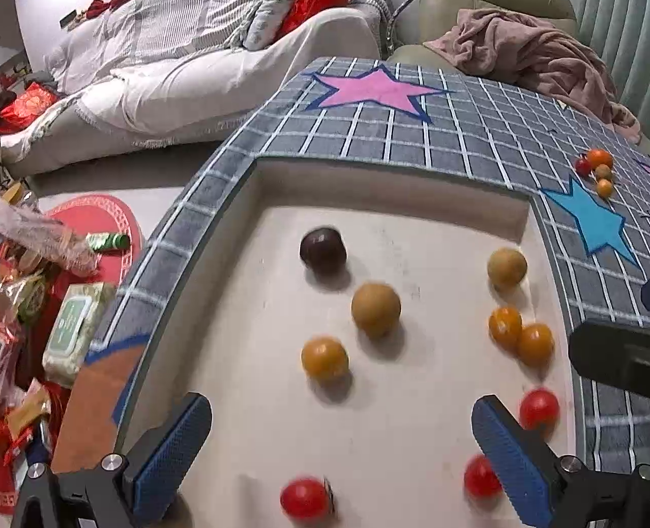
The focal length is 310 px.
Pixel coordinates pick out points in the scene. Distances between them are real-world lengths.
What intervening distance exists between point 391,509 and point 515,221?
207 millimetres

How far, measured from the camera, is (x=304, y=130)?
0.312 m

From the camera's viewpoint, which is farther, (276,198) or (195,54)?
(195,54)

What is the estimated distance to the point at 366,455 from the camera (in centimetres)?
12.2

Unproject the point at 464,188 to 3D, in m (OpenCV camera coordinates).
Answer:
(0.097, -0.055, 0.202)

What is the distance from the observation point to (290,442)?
0.419 ft

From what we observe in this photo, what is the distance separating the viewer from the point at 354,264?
7.56 inches

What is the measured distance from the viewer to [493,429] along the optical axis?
77mm

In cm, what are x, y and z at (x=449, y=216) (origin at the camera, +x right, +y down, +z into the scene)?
(8.9, -3.6, 21.4)

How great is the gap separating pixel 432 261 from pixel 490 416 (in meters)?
0.123

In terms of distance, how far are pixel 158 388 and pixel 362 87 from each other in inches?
17.23

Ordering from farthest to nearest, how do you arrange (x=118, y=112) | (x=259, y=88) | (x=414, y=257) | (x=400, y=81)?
(x=118, y=112), (x=259, y=88), (x=400, y=81), (x=414, y=257)

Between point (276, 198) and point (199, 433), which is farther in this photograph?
point (276, 198)

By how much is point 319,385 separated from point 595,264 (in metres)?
0.243

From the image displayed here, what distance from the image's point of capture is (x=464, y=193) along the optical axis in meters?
0.204

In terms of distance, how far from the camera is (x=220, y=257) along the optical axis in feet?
0.615

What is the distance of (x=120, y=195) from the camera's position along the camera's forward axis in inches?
47.79

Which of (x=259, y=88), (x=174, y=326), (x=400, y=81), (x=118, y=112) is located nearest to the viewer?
(x=174, y=326)

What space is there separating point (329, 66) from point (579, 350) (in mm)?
547

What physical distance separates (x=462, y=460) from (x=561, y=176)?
1.056 feet

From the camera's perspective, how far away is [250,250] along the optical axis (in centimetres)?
20.4

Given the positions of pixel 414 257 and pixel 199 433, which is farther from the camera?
pixel 414 257

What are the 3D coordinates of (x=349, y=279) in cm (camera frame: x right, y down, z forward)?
(1.5, 0.9, 18.5)
